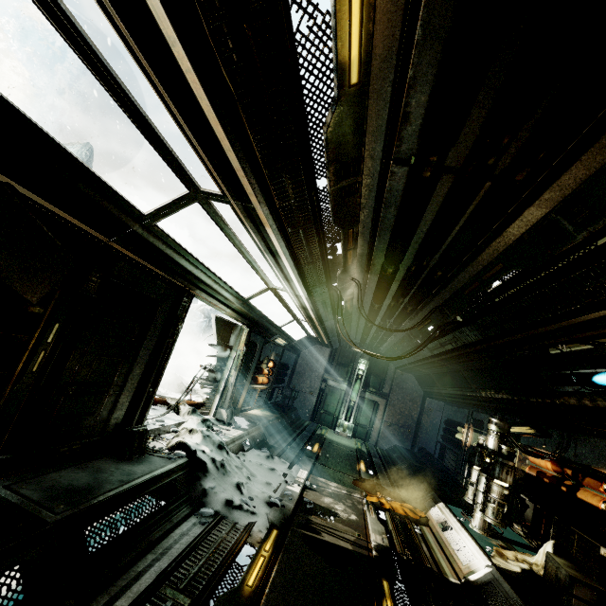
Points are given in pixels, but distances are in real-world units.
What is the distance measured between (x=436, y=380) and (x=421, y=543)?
719cm

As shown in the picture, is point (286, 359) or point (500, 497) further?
point (286, 359)

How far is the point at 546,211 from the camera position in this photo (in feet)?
9.71

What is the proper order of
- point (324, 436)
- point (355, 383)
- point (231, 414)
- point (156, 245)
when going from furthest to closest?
1. point (355, 383)
2. point (324, 436)
3. point (231, 414)
4. point (156, 245)

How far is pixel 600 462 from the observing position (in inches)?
228

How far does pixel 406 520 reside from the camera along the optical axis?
275 inches

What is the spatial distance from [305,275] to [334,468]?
268 inches

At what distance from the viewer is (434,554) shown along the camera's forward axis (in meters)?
5.84

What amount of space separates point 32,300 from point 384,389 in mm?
15616

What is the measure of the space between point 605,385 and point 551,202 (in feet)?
14.1

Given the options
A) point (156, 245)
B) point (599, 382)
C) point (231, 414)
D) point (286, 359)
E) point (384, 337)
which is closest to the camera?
point (156, 245)

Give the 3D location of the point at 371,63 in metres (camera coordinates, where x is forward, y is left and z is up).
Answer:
(2.16, -0.49, 1.71)

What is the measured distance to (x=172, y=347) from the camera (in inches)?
203

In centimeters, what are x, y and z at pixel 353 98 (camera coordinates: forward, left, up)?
(238, -40, 161)

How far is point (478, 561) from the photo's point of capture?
5.36 meters

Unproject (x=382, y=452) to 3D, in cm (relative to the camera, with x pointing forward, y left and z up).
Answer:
(1455, -380, -716)

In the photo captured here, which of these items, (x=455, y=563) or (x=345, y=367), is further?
(x=345, y=367)

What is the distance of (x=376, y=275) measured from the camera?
21.9 feet

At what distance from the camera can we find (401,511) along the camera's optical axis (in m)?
7.21

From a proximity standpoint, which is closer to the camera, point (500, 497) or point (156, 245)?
point (156, 245)

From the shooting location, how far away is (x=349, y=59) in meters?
2.08

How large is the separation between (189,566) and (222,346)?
5.44 m

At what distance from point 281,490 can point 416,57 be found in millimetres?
7189
